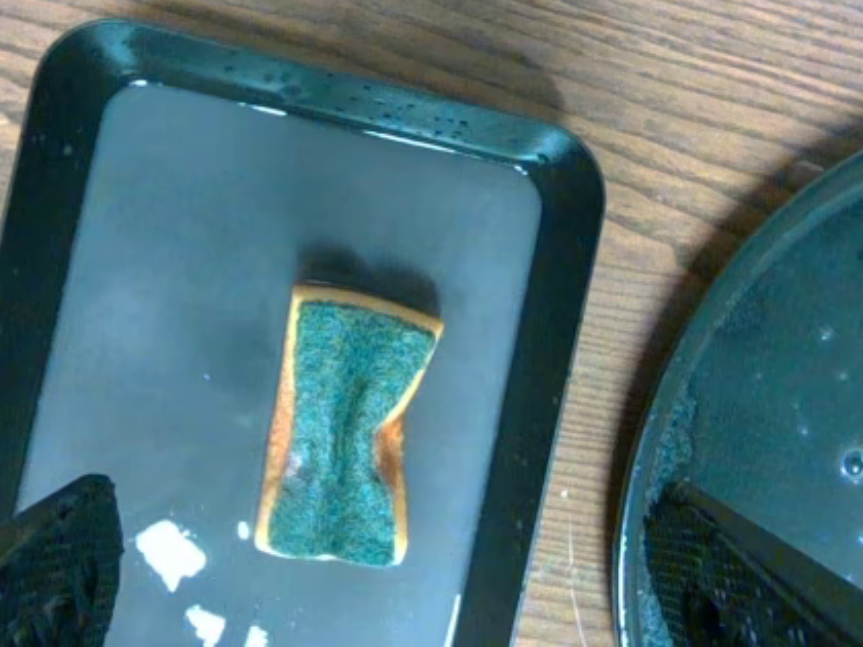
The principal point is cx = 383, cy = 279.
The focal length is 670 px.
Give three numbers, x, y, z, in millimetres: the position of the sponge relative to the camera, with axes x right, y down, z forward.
(-8, 21, 225)
